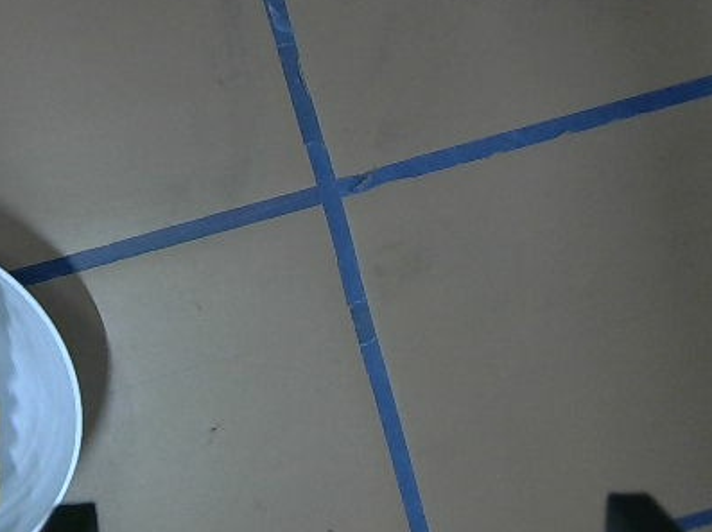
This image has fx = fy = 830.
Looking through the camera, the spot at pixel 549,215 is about 17.3 inches away.
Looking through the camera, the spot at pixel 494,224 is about 17.3 inches away.
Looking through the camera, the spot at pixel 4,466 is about 17.7 inches away.
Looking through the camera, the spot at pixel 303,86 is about 16.1 inches away.
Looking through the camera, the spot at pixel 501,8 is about 16.1 inches away.
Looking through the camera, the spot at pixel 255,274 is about 17.1 inches away.
